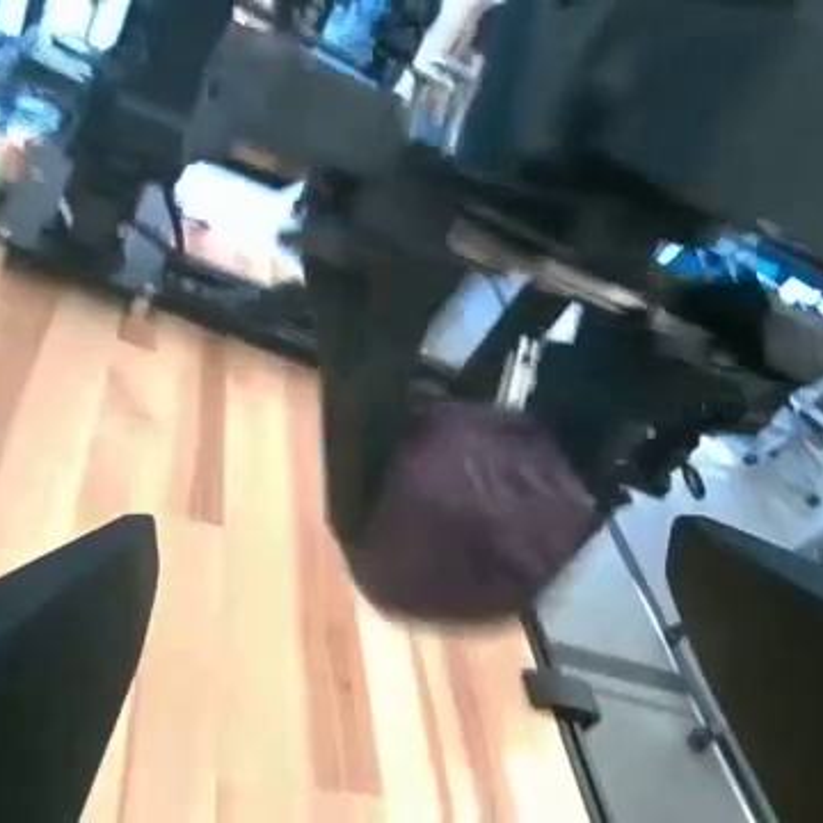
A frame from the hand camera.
**Left or right of the claw is the dark purple wrinkled fruit? Tell me briefly.**
From what I can see, right.

**What's the camera's distance to the dark purple wrinkled fruit, in inches? Tell me briefly.**
About 6.7 in.

